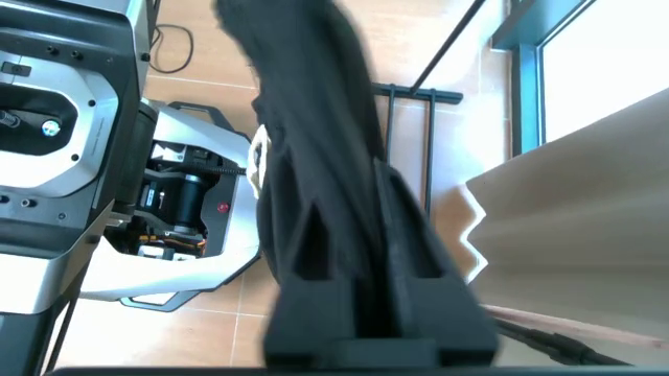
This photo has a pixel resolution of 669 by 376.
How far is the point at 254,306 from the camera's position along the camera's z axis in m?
1.178

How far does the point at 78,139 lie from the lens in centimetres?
36.5

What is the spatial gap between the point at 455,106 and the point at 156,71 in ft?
3.852

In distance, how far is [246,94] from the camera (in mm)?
1311

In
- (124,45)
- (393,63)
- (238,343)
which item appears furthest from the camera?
(393,63)

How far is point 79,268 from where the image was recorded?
365 mm

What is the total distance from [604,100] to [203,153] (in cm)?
122.5

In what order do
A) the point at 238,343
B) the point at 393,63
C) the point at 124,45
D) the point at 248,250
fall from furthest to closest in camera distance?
the point at 393,63 → the point at 238,343 → the point at 248,250 → the point at 124,45

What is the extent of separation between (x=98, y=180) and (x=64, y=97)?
0.316 feet

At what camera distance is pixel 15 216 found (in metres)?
0.356

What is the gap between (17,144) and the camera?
0.369 metres

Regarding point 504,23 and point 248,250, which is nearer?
point 248,250

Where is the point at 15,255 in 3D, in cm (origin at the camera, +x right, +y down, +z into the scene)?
(-30.7, 6.5, 32.7)

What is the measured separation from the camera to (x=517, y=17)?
125.8 cm

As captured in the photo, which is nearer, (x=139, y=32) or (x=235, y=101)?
(x=139, y=32)

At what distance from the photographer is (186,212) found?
1.012 m

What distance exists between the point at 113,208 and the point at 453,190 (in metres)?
1.131

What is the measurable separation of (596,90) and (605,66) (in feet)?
0.236

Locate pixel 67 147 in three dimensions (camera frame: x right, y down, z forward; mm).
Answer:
(-283, -44, 362)

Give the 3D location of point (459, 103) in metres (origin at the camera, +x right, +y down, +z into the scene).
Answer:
(0.516, -0.340, 1.360)

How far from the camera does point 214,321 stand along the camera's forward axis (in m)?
1.160

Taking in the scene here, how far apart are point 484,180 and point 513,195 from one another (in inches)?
4.99

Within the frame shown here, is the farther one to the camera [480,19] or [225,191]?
[480,19]
